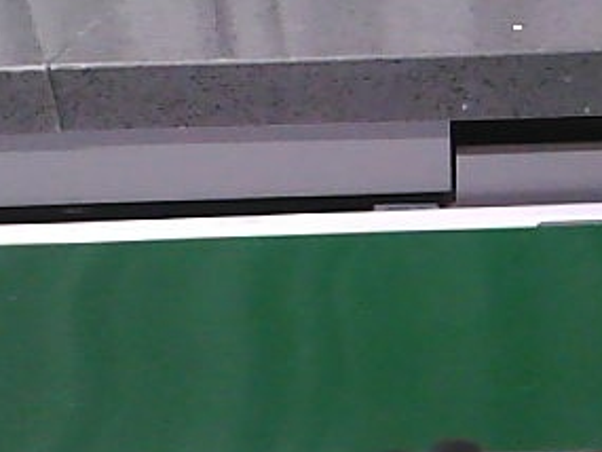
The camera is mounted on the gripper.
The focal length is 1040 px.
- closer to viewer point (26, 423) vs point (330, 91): Point (26, 423).
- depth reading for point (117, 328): 380 mm.
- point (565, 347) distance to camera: 339 mm.
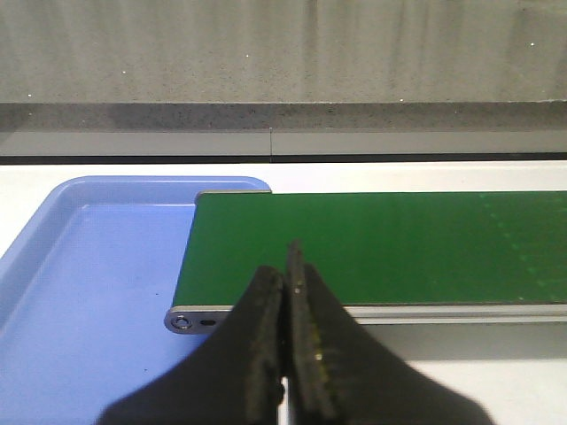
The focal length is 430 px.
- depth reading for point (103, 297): 421 mm.
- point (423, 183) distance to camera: 585 mm.
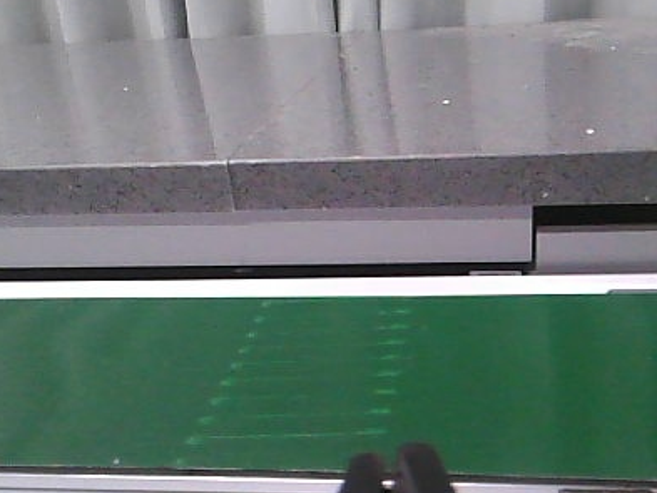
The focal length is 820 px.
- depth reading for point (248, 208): 621 mm.
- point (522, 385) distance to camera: 347 mm.
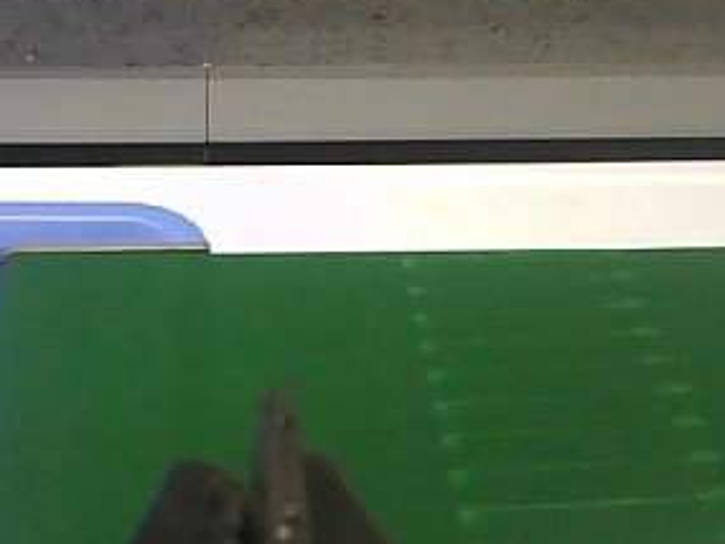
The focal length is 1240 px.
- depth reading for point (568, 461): 377 mm.
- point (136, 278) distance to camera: 437 mm.
